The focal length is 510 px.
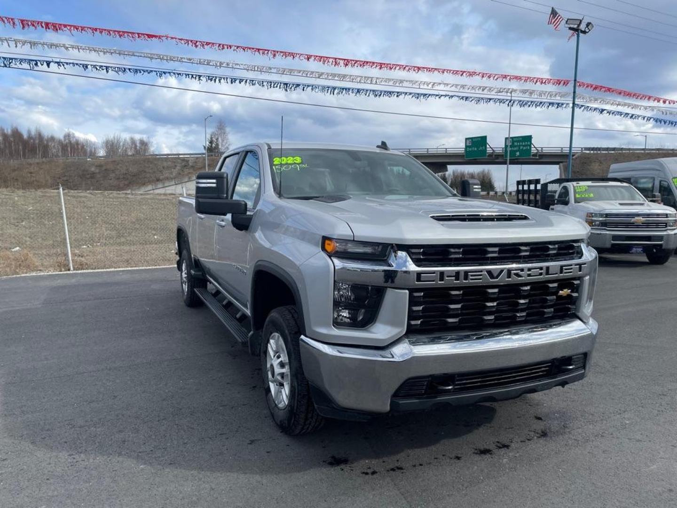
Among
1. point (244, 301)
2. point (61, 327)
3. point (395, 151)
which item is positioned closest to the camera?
point (244, 301)

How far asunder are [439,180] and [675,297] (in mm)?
5313

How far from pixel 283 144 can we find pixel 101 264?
8.07 meters

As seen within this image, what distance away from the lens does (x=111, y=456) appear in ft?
10.2

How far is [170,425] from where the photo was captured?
3.52m

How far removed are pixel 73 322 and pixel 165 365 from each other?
7.33ft

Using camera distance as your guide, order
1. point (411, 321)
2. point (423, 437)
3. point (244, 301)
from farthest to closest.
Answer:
point (244, 301), point (423, 437), point (411, 321)

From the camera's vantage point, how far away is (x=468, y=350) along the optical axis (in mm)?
2693

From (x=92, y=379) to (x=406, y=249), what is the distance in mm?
3190

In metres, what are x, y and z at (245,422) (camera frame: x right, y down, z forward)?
(-0.65, 1.18, 3.57)

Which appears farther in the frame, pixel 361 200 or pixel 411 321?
pixel 361 200

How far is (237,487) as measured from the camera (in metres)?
2.79

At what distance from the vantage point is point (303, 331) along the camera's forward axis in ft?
9.62

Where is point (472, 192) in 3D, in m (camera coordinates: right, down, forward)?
(1.29, -0.60, 4.91)

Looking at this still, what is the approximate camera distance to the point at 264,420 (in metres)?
3.61

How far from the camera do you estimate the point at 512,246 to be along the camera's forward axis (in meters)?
2.88

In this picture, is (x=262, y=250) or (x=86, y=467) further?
(x=262, y=250)

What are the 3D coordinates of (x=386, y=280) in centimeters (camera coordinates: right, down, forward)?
(25, 14, 265)

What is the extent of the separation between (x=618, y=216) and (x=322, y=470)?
1058 cm

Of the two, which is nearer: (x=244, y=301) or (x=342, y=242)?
(x=342, y=242)

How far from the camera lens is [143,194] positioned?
31.4 metres

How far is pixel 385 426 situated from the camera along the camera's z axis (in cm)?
352

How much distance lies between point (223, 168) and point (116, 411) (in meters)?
2.99
